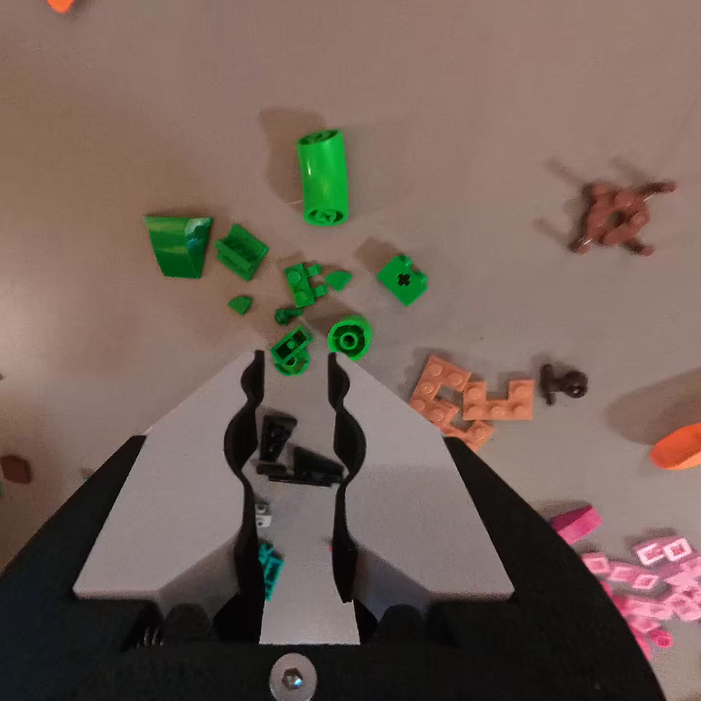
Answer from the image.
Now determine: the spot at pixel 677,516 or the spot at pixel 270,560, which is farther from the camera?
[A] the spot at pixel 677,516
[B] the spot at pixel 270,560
[B]
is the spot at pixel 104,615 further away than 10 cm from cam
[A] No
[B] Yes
[A]
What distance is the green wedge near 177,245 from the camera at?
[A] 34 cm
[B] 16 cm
[B]
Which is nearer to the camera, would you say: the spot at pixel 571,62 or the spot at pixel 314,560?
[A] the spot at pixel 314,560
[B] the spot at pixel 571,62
[B]
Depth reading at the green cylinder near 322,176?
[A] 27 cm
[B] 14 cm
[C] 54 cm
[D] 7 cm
[B]
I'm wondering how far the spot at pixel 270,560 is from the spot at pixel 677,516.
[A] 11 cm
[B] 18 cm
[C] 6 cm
[B]
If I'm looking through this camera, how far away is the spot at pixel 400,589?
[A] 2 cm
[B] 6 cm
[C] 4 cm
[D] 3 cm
[B]
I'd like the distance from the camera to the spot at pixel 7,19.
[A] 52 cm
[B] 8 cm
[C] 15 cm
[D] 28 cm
[C]
